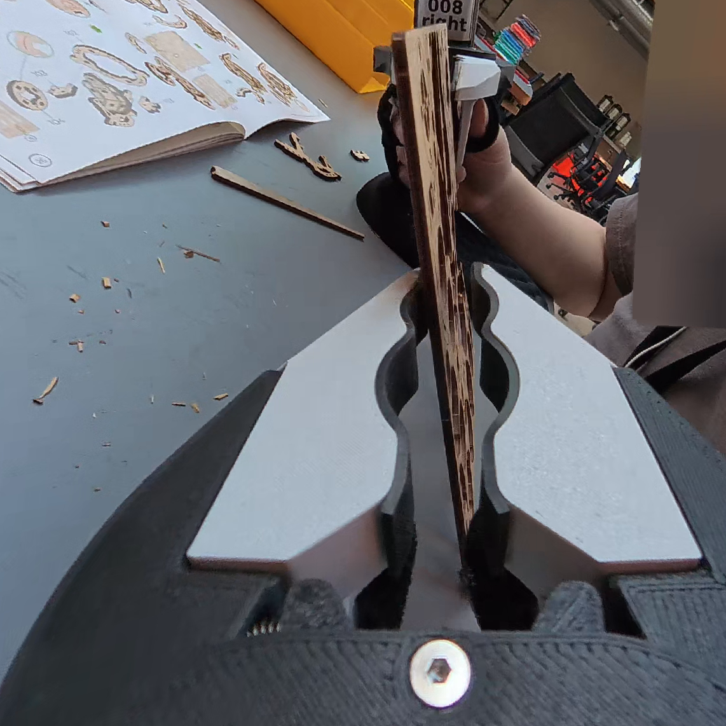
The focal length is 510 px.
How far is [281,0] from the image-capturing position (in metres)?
0.522

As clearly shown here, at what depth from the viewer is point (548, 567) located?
0.219ft

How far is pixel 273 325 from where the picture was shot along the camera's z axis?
0.226 metres

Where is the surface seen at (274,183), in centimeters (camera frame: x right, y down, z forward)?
(-4.8, -10.7, 30.7)

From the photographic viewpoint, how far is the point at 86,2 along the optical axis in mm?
271

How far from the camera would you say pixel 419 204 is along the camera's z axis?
107 millimetres

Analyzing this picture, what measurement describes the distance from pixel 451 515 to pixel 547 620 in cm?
16.2

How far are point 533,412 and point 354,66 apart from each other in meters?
0.557

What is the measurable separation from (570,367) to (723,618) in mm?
46

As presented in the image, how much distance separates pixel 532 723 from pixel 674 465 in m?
0.042

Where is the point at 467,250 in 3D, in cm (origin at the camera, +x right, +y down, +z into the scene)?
(8.6, -9.0, 38.9)

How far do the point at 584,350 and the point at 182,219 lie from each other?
195mm

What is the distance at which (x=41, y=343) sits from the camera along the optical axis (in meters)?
0.164

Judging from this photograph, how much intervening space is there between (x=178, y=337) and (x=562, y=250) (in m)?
0.350

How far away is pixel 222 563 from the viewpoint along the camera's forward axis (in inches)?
2.80

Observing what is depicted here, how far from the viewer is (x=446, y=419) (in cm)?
13.7

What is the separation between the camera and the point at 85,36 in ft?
0.830

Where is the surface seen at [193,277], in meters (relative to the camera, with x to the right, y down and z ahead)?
(-0.064, -0.035, 0.217)
